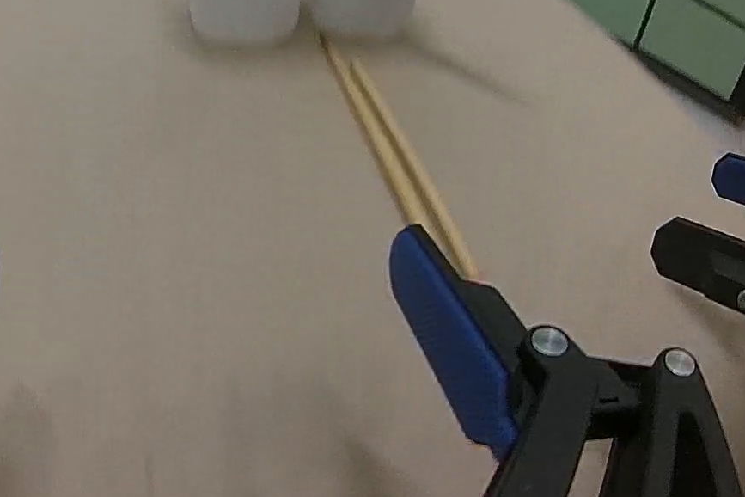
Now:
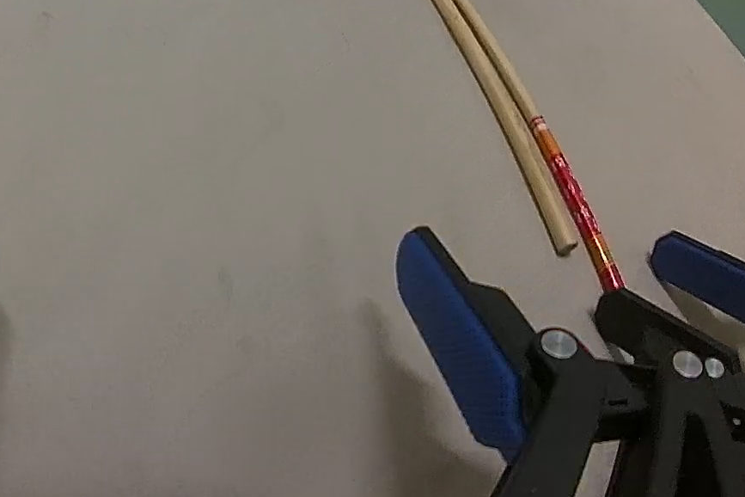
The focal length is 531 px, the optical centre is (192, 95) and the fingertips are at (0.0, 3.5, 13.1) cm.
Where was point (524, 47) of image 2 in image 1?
[462, 194]
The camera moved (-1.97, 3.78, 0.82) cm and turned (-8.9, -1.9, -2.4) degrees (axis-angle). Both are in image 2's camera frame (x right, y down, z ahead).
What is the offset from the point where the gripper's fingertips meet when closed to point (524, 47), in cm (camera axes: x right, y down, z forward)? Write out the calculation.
Same point in image 1: (462, 194)
Lens distortion: too large to triangulate
Depth ≈ 20.3 cm
Right of the camera ≈ 14.8 cm
Down from the camera ≈ -2.1 cm
Offset = (right, down, depth) − fingertips = (14.8, -2.1, 20.3) − (0.0, 3.5, 13.1) = (14.8, -5.6, 7.2) cm
Between the fingers? no
